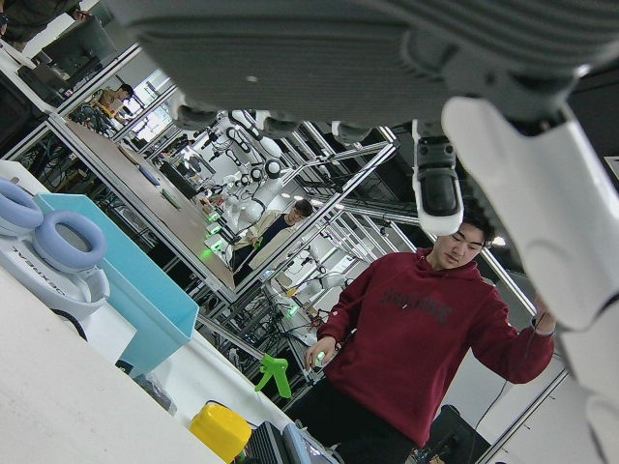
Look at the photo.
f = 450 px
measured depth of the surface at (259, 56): 3.4 inches
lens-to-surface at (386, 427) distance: 55.5 inches
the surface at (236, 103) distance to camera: 4.2 inches
